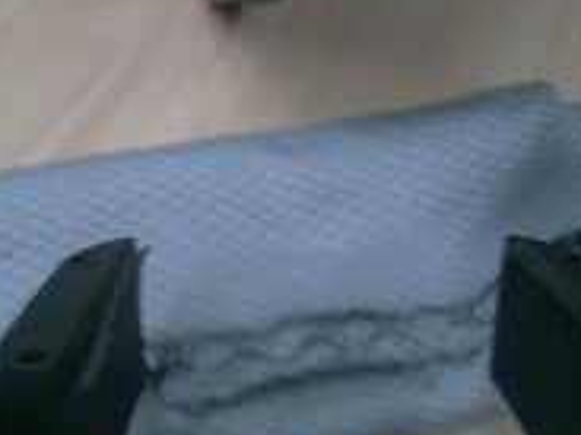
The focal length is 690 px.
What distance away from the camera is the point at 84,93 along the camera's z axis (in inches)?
6.42

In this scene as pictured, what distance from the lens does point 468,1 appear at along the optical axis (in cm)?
19.5

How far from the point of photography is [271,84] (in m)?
0.171

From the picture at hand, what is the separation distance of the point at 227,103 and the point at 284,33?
0.028 m

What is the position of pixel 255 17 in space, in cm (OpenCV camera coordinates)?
(-0.9, -5.2, 18.3)

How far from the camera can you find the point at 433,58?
0.595ft

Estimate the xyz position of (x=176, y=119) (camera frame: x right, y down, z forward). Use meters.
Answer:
(-0.027, -0.023, 0.162)

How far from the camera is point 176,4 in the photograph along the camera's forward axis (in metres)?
0.182

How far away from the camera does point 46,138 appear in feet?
0.509

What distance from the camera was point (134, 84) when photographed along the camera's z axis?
16.6cm

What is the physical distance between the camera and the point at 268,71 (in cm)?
17.3

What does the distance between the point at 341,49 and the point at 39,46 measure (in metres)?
0.076
